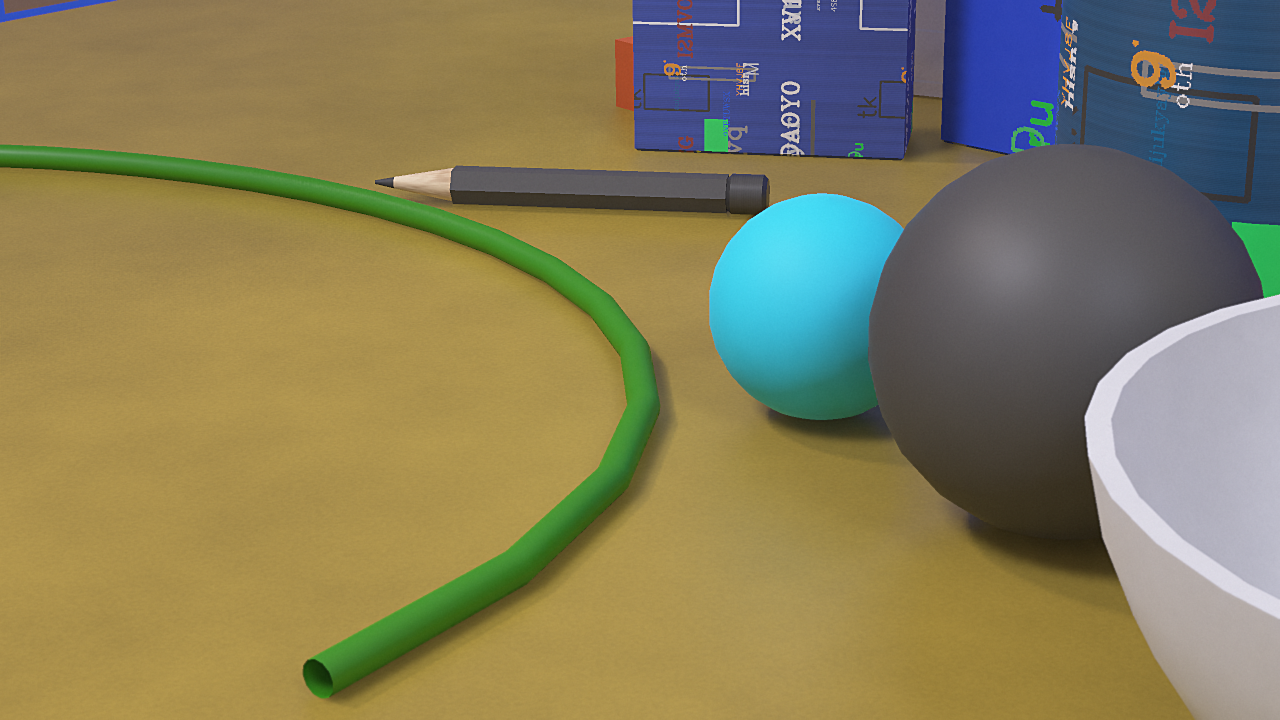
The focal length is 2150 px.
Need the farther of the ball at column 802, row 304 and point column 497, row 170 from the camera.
point column 497, row 170

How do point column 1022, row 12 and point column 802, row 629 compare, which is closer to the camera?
point column 802, row 629

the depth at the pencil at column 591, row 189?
19.8 inches

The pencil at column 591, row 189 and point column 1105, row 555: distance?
8.1 inches

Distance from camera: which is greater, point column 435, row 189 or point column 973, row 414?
point column 435, row 189

